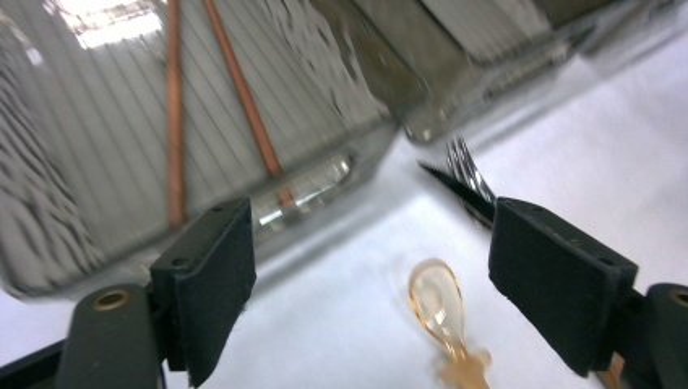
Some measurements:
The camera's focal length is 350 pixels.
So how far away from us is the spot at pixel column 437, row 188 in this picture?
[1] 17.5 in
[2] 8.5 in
2
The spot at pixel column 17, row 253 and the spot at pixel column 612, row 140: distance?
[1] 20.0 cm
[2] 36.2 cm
2
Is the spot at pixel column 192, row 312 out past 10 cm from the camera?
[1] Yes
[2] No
2
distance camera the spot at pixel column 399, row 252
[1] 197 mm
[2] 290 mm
1
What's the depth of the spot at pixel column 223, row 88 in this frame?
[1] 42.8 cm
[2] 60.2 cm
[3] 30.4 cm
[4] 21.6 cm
4
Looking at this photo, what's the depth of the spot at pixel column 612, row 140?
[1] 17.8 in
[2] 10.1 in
2
